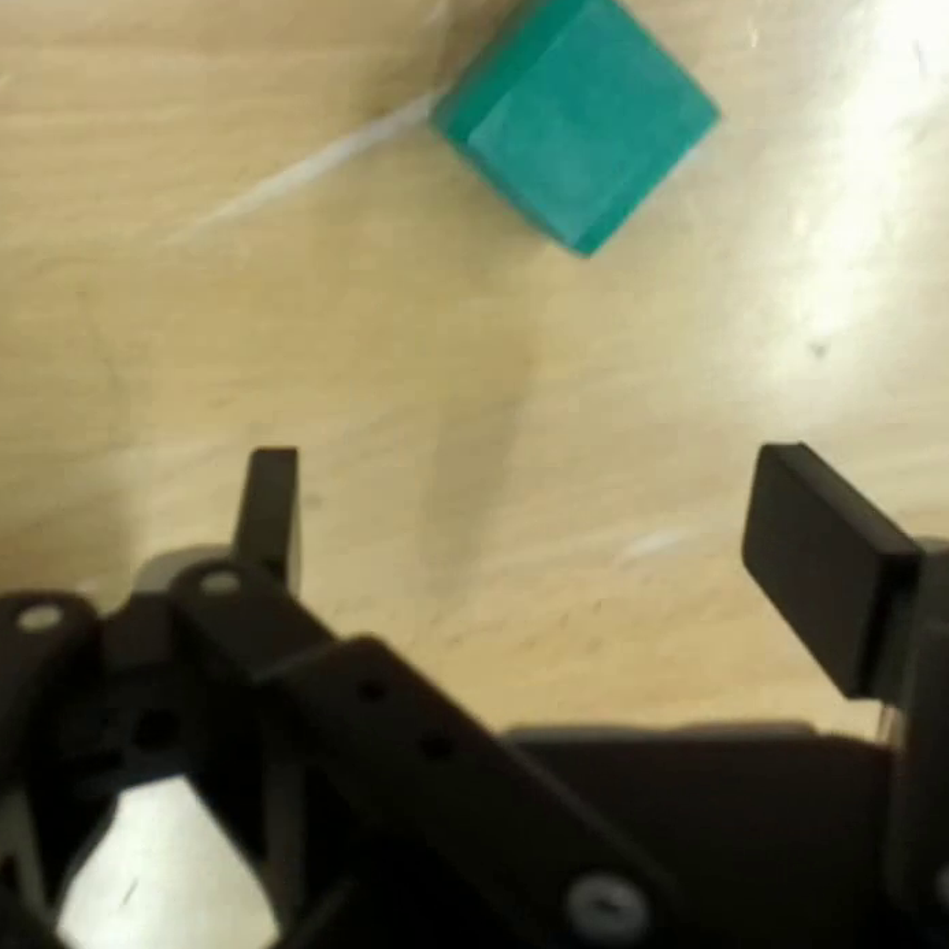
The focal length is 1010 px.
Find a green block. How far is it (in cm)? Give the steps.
Pixel: (574, 115)
Edges: (496, 38), (655, 185)
Span in the image = sqrt((655 - 496)^2 + (185 - 38)^2) = 217 px
True span: about 3.6 cm
Distance from the camera = focal length * true span / span in the image = 1010 * 3.6 / 217 = 16.8 cm
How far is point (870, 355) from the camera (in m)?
0.202
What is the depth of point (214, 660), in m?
0.105
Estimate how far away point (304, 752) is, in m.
0.091
